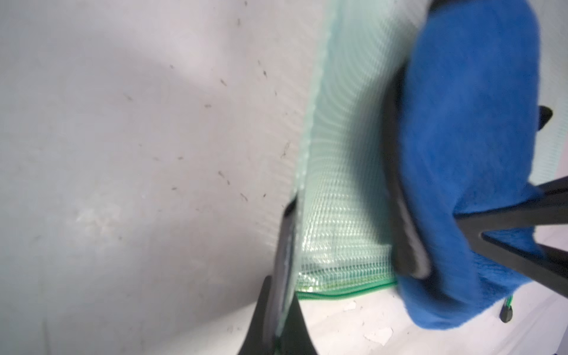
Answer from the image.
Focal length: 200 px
### Tell me if the spot at x=107, y=114 is beyond 12 centimetres from the camera. Return a boolean.
false

### Please give distance of the spot at x=256, y=153 from the spot at x=266, y=187. Tell me briefly.
The distance separating the spot at x=256, y=153 and the spot at x=266, y=187 is roughly 1.5 centimetres.

### Does the spot at x=266, y=187 lie beyond 6 centimetres of the camera? Return a boolean.
true

### Can you tell if the spot at x=480, y=235 is closer to the camera than the spot at x=128, y=102? Return a boolean.
false

